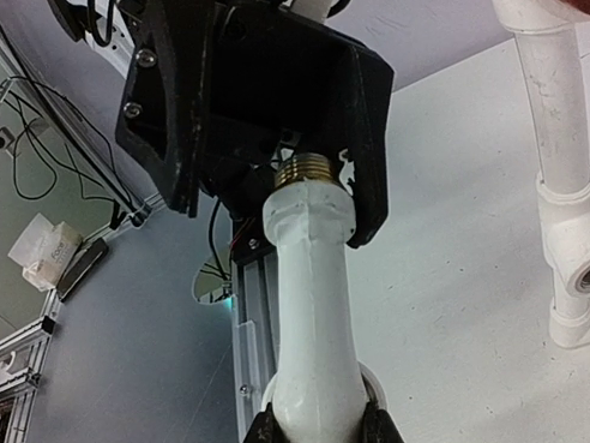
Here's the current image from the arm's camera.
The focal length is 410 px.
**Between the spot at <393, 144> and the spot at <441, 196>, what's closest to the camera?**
the spot at <441, 196>

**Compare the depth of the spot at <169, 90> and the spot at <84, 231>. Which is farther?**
the spot at <84, 231>

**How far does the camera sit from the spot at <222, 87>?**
0.164 metres

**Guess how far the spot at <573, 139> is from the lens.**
0.143 metres

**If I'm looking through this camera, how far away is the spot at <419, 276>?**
0.395 metres

